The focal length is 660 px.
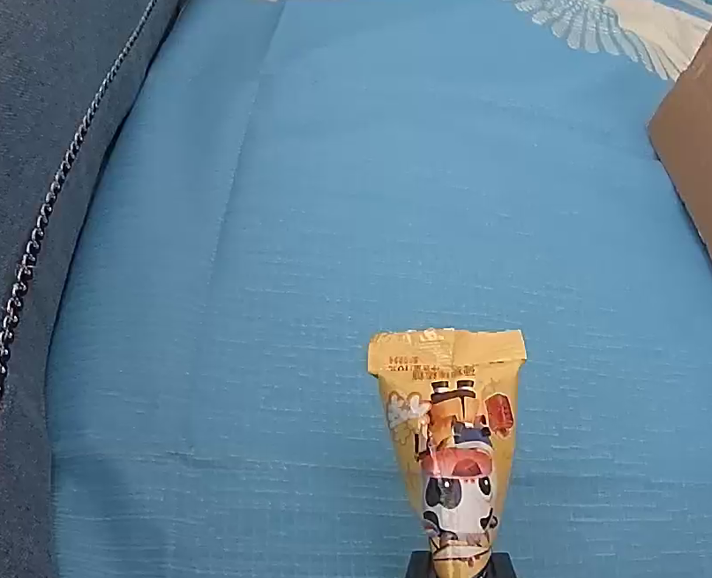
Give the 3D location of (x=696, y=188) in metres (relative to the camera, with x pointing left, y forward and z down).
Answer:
(-0.181, 0.321, -0.061)

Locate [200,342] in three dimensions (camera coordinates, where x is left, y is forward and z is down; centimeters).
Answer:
(5.4, 22.4, 1.7)

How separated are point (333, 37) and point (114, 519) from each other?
11.97 inches

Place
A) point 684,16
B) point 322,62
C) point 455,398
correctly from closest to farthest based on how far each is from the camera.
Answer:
1. point 455,398
2. point 322,62
3. point 684,16

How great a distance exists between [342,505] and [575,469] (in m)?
0.082

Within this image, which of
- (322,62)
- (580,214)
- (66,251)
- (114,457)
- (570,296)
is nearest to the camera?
(114,457)

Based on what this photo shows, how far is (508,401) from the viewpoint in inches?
5.77

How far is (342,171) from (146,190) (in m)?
0.087

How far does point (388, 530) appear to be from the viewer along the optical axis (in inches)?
7.29

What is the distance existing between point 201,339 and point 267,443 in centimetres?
4.7

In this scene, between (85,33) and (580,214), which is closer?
(85,33)

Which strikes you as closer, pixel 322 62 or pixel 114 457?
pixel 114 457

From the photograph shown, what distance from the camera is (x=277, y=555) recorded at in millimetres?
176

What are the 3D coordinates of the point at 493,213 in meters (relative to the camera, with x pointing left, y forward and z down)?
(-0.061, 0.291, -0.035)

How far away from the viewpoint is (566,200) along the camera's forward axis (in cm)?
30.9

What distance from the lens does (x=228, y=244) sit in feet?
0.843

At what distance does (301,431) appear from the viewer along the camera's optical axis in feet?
0.673

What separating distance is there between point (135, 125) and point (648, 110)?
310mm

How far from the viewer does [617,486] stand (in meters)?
0.207

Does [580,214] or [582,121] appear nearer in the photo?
[580,214]

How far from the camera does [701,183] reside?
316 millimetres

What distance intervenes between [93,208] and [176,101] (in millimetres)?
83

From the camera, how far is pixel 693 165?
324 millimetres
